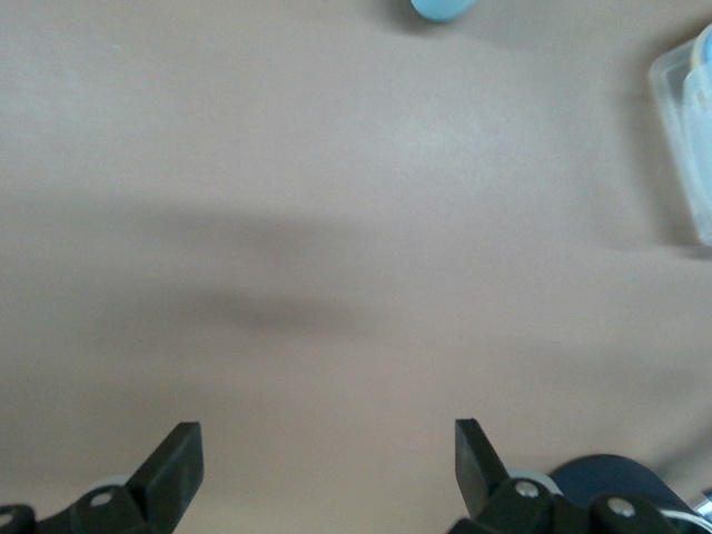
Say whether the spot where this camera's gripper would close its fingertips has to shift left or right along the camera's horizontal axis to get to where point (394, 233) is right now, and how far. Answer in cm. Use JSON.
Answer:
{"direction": "right", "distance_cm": 4.5}

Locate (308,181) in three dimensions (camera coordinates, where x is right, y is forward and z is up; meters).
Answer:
(-0.047, 0.404, 0.082)

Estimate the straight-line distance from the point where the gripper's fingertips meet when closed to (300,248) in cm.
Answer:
26.9

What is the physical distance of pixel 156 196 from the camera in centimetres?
40.6

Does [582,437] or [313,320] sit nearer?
[313,320]

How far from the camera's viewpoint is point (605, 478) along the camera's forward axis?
429 mm

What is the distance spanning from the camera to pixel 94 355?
438 millimetres

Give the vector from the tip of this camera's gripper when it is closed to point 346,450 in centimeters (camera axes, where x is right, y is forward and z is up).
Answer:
(-0.2, 29.7, -13.5)

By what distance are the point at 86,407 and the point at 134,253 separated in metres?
0.179

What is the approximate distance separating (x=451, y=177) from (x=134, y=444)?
0.431 meters

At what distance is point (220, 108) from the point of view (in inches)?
15.39

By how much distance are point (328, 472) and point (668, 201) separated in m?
0.440

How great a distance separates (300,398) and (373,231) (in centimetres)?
19.0

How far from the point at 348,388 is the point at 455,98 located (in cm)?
30.2

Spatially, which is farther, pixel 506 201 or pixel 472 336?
pixel 472 336

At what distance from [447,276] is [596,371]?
0.621ft

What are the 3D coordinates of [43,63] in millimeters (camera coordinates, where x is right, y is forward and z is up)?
(-282, 382, 184)

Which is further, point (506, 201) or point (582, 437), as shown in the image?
point (582, 437)

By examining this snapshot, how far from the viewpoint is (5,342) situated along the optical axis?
1.426ft

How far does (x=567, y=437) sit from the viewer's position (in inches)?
18.09

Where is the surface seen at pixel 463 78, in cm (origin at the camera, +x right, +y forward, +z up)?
(9.4, 38.7, 17.2)

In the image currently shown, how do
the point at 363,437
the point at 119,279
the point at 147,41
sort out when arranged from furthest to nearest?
the point at 363,437, the point at 119,279, the point at 147,41

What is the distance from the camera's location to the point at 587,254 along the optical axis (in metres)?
0.420

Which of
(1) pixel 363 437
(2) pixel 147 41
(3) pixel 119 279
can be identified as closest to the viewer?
(2) pixel 147 41

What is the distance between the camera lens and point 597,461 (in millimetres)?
454

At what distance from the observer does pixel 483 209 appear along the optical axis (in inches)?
16.17

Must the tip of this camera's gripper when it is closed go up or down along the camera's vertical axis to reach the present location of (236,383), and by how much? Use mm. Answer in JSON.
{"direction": "down", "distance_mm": 59}
